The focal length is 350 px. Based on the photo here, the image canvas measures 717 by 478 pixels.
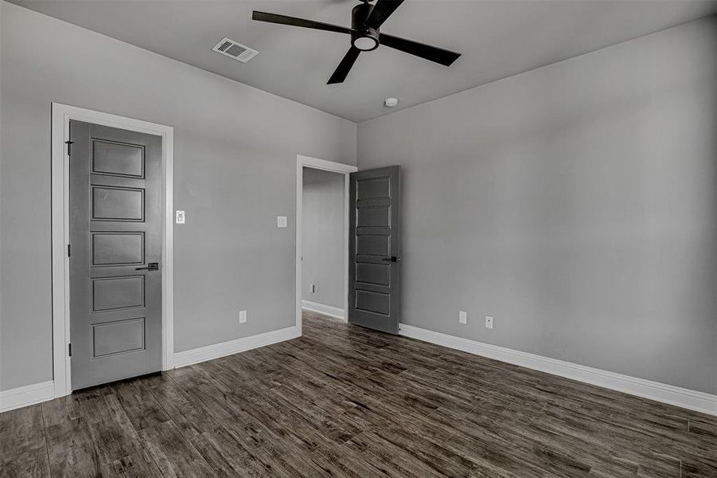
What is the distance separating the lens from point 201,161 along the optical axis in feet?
11.7

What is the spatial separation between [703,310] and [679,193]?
91cm

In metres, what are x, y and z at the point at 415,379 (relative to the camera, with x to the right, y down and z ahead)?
(0.52, 1.28, 3.19)

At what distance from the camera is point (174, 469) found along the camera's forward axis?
1954mm

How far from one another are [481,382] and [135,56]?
14.0ft

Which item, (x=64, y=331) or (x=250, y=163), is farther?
(x=250, y=163)

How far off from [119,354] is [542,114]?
177 inches

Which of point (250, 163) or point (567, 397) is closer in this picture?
point (567, 397)

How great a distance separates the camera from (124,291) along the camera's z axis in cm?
308

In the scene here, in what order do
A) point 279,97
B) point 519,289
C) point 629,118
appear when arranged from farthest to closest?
point 279,97 → point 519,289 → point 629,118

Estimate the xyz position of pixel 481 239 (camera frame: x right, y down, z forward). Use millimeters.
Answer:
(1366, 4, 3879)

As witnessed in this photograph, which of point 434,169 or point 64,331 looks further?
point 434,169

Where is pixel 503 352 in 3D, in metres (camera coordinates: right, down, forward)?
(1.52, 1.19, 3.67)

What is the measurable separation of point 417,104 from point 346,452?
12.8ft

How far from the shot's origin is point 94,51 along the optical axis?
294 cm

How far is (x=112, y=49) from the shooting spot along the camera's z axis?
303 cm

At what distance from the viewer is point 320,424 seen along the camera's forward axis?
242 centimetres

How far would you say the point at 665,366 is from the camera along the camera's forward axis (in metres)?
2.81

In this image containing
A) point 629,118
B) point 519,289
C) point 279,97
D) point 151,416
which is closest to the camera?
point 151,416

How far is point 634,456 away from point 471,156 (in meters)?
2.94

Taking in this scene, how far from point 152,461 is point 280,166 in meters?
3.13

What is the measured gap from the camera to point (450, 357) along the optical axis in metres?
3.78

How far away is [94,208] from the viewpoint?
2.92m
